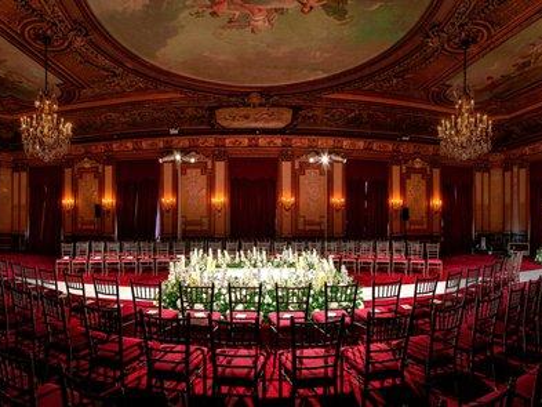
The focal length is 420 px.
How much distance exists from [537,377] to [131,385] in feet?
11.2

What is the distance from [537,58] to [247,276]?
8428 mm

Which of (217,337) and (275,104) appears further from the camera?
(275,104)

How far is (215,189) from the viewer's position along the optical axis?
51.3 ft

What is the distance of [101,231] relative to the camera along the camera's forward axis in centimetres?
1613

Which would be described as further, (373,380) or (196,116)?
(196,116)

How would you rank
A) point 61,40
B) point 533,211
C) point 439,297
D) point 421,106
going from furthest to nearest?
point 533,211 → point 421,106 → point 61,40 → point 439,297

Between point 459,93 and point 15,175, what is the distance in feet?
54.5

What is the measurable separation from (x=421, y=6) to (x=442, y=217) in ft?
38.3

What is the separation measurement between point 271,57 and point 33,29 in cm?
482

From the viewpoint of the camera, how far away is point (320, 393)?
4090mm

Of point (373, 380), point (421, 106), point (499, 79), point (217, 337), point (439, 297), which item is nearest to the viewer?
point (373, 380)

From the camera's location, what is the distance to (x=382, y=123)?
49.9 ft

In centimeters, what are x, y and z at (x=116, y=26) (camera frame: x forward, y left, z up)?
(776, 292, 333)

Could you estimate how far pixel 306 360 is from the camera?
13.7ft

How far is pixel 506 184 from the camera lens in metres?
17.2

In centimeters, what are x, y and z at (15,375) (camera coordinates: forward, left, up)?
(319, 199, -134)

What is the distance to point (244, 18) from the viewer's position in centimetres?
773

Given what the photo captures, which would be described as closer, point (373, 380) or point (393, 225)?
point (373, 380)

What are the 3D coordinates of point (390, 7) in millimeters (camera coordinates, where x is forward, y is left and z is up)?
(7278, -2074, 3396)

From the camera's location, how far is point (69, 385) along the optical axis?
10.3ft

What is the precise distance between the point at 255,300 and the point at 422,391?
2.35 metres

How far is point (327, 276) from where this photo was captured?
19.6 ft
